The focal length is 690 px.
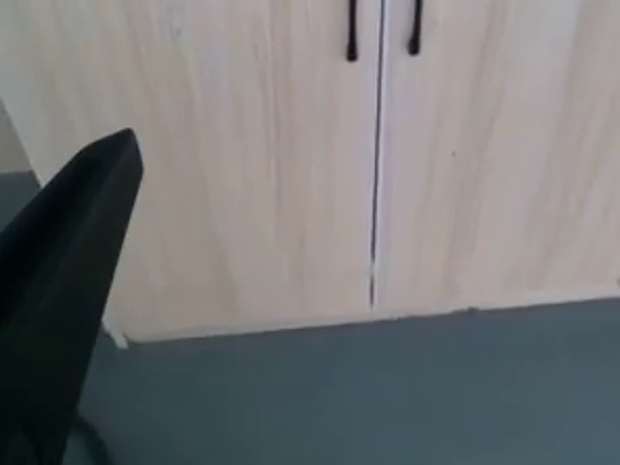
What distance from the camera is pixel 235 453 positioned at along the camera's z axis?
1154 mm

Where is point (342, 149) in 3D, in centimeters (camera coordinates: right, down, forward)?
(4.5, -11.2, 91.1)

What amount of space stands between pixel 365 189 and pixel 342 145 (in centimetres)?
9.7

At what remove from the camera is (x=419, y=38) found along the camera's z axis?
0.78 meters

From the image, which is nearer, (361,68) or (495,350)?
(361,68)

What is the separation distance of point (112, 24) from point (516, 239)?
0.70m

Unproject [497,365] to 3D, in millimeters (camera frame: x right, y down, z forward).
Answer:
(336, 236, 1218)

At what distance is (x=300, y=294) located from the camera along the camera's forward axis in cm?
116.7

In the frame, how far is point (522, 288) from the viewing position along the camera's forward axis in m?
1.22

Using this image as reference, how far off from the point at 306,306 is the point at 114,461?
393mm

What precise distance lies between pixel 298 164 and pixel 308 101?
0.11 metres

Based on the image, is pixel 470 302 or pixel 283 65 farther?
pixel 470 302

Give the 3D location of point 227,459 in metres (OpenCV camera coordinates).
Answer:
(-0.130, 0.365, 1.151)

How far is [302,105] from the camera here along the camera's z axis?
0.85 metres

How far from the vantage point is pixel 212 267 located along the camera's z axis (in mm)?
1089

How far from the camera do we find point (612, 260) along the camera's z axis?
1.18 meters

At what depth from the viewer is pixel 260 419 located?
46.57 inches

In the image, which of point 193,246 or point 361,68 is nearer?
point 361,68

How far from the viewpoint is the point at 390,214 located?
1.03m

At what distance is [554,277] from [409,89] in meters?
0.54

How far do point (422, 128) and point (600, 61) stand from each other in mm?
243
